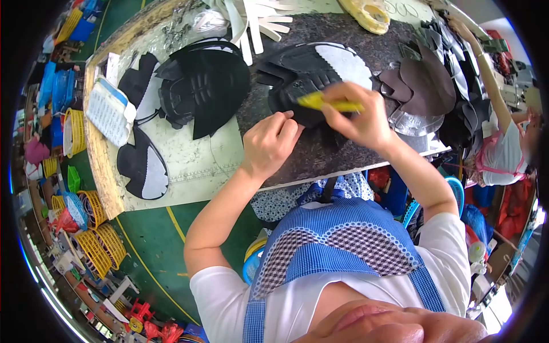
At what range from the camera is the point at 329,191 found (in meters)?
0.430

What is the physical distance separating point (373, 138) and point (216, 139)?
0.300 meters

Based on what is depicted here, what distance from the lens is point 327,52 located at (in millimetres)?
270

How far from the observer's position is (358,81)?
285mm

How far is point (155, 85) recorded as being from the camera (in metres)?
0.298

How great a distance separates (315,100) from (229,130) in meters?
0.182

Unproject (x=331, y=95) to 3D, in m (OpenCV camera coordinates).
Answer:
(0.071, -0.109, 0.238)

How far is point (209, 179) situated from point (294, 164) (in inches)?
7.58

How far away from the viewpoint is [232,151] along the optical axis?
0.359 m

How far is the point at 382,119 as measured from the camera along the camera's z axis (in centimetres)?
21.9

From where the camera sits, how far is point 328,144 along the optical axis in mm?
336

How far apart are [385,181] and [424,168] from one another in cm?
70.7

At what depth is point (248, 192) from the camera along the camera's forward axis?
31.5cm

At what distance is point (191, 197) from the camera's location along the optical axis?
1.253ft

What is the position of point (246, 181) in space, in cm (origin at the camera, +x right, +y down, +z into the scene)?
(-6.3, 2.2, 30.2)

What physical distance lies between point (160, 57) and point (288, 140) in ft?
1.270

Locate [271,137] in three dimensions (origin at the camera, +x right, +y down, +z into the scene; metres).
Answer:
(-0.016, -0.047, 0.255)

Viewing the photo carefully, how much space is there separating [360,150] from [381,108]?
0.140 meters
